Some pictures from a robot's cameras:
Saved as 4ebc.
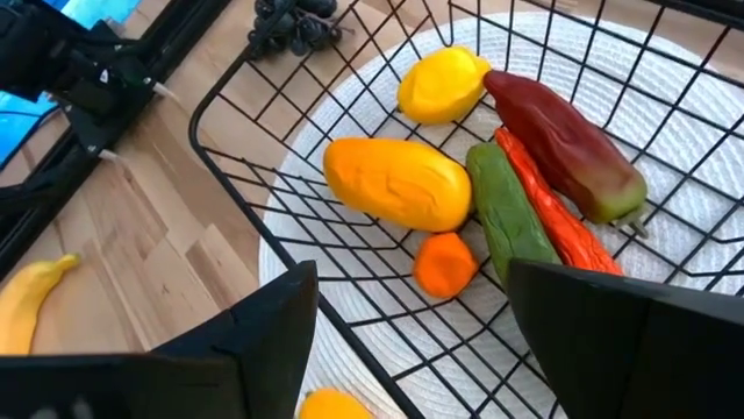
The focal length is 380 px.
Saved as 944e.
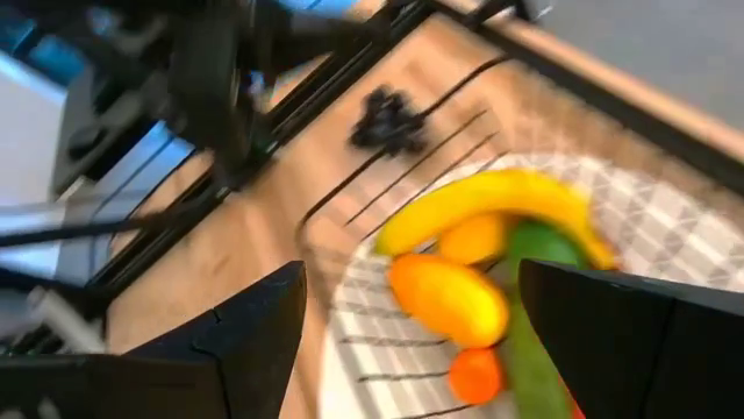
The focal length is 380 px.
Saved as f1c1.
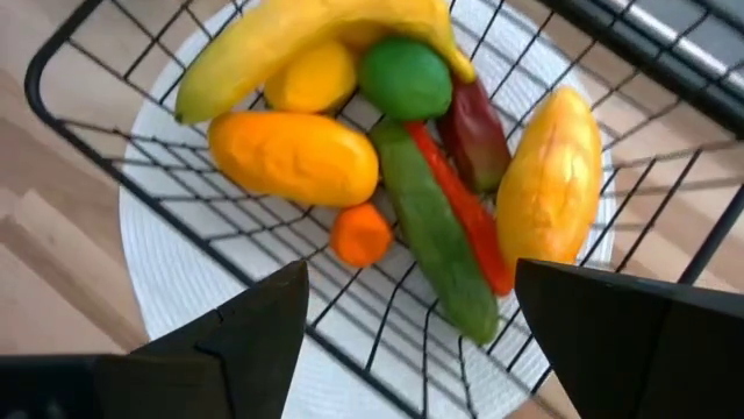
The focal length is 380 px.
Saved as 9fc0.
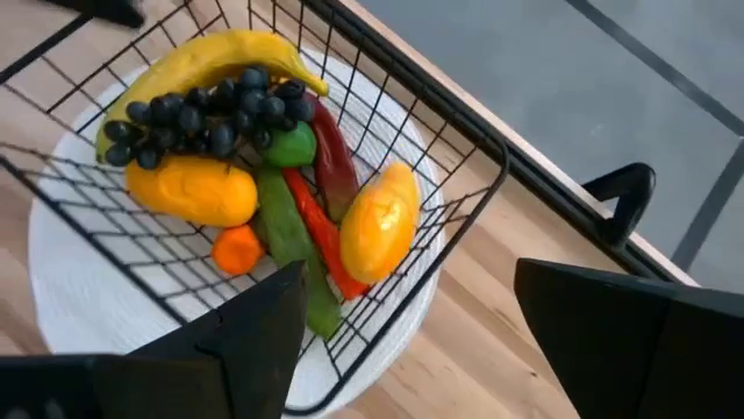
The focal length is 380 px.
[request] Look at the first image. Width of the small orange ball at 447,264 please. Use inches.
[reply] Approximately 1.6 in.
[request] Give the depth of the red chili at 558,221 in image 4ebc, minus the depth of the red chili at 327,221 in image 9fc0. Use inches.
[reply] -4.2 in.
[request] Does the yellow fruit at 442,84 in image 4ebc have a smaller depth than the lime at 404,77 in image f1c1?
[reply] No.
